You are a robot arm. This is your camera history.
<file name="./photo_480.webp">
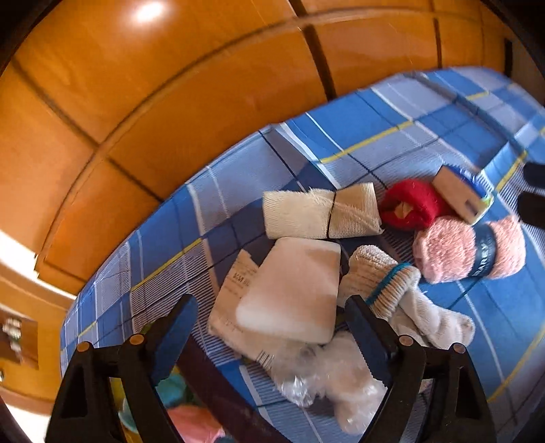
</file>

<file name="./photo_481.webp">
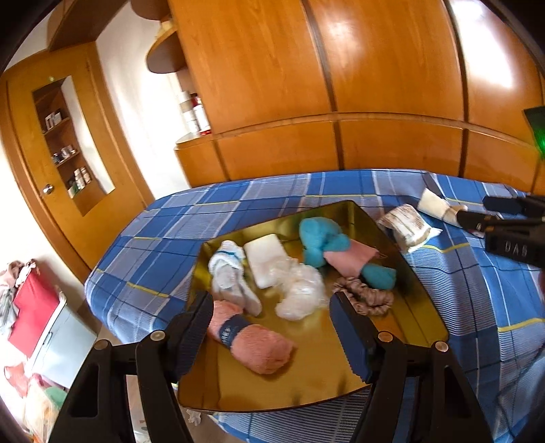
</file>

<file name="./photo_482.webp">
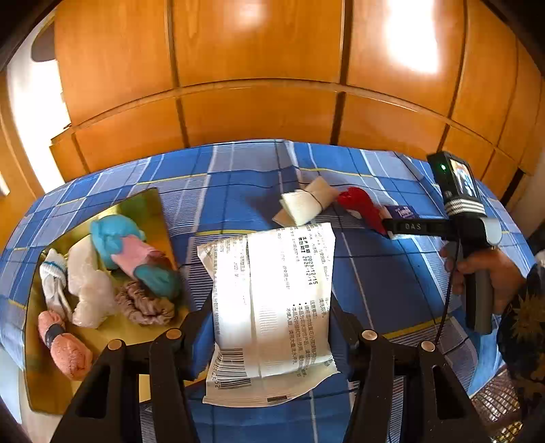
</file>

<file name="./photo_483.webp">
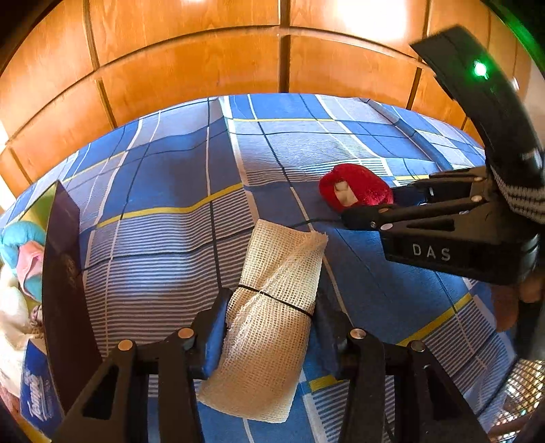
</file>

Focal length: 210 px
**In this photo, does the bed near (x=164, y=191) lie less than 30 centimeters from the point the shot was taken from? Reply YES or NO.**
YES.

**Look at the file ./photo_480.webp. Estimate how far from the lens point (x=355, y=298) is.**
About 9.9 centimeters.

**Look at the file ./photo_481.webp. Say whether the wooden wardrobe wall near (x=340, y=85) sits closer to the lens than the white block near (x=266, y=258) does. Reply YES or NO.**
NO.

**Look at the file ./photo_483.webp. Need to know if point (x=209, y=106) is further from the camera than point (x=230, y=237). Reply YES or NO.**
YES.

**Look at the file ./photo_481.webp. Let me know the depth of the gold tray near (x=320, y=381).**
About 18.0 centimeters.

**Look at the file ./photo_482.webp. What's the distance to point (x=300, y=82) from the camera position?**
About 36.6 centimeters.

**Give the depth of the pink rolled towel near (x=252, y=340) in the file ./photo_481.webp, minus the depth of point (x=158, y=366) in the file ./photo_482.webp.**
14.5 centimeters.

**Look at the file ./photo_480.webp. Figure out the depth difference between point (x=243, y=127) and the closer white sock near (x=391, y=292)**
About 20.5 centimeters.

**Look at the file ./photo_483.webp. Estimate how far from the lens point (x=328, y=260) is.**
About 13.9 centimeters.

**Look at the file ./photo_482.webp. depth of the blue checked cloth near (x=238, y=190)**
About 33.2 centimeters.

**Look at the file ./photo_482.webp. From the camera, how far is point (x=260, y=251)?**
About 11.5 centimeters.

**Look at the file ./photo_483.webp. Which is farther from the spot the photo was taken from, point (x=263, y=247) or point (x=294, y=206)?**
Point (x=294, y=206).

